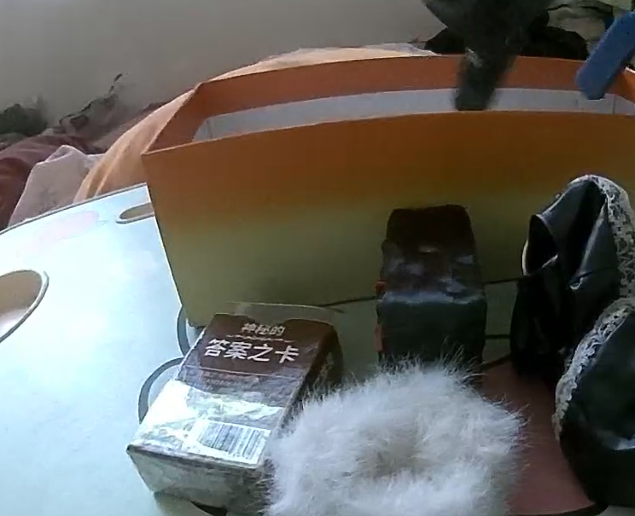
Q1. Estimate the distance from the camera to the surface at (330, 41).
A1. 1.401 meters

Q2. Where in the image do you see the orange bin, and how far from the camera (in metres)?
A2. (314, 190), 0.162 meters

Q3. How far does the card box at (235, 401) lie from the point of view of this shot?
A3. 0.128 meters

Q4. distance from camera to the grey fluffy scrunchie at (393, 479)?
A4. 0.093 meters

